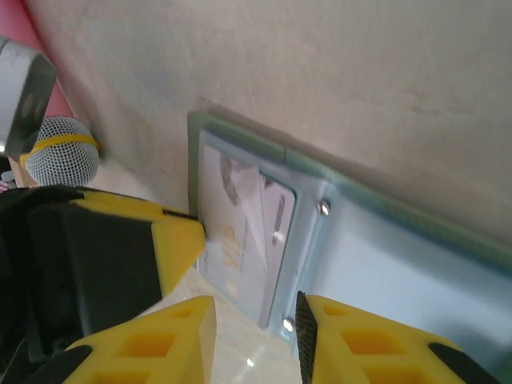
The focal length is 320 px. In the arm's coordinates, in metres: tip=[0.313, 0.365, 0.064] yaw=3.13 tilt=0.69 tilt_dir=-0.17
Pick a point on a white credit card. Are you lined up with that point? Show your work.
White credit card: at (246, 208)
Spot straight below the gripper: (323, 253)
Offset right in the image ≈ -0.041 m
Offset up in the image ≈ 0.009 m
Image right, in the arm's axes = (cos(yaw), sin(yaw)) = (cos(3.13), sin(3.13)) = (-1.000, 0.012)
Image up, in the arm's axes = (-sin(yaw), cos(yaw)) = (-0.012, -1.000)
Move = offset right × image right + offset up × image up = -0.041 × (-1.000, 0.012) + 0.009 × (-0.012, -1.000) = (0.041, -0.009) m
New position = tip + move = (0.313, 0.365) + (0.041, -0.009) = (0.354, 0.356) m
Distance to move = √(0.041² + (-0.009)²) = 0.042 m
Lined up (within 0.02 m)? 0.042 ≥ 0.02, so no
